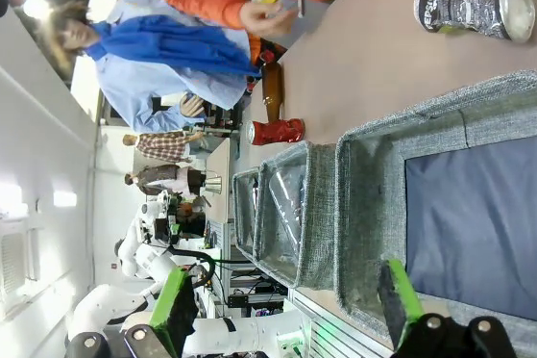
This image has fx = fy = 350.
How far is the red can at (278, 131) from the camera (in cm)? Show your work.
Physical size ≈ 12.5 cm
Edges: (247, 133), (303, 130)
Size in pixels = √((303 − 247)² + (133 − 130)²) = 56 px
Depth = focal length × physical size ÷ size in pixels = 350 × 12.5 ÷ 56 = 78.1 cm
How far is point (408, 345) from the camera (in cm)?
8.6
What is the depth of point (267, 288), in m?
2.460
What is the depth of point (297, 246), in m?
0.722
